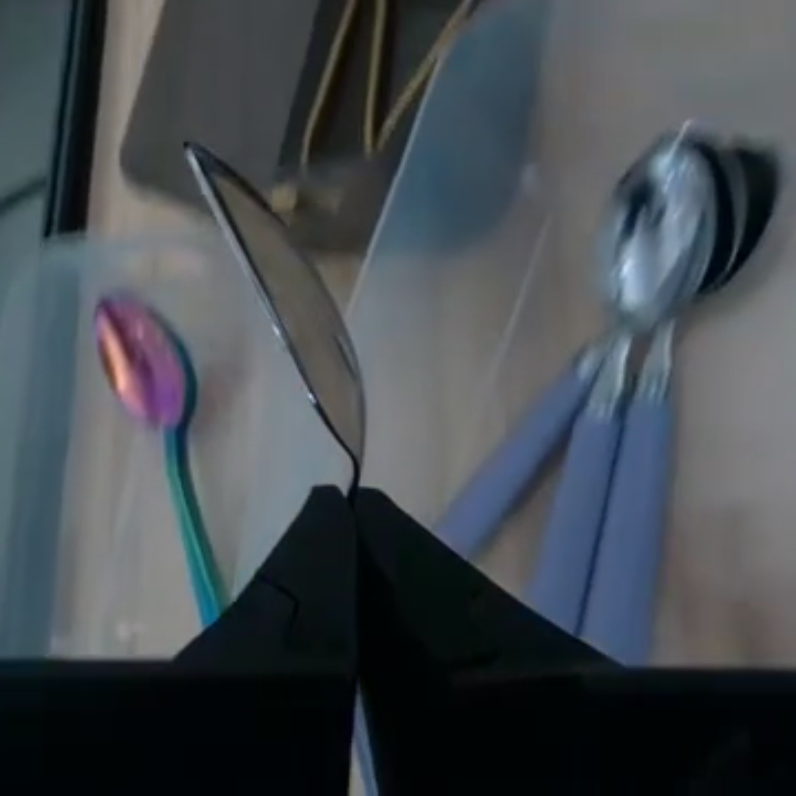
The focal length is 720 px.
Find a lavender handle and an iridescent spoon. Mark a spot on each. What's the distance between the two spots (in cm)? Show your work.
Lavender handle: at (622, 604), depth ≈ 20.6 cm
Iridescent spoon: at (144, 354), depth ≈ 31.9 cm
Offset in the image plane ≈ 18.0 cm
Depth offset = 31.9 − 20.6 = 11.3 cm
Straight-line distance = √(offset in the image plane² + depth offset²) = √(18.0² + 11.3²) = 21.3 cm
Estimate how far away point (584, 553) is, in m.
0.213
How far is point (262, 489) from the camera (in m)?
0.305
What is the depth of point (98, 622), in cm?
34.2
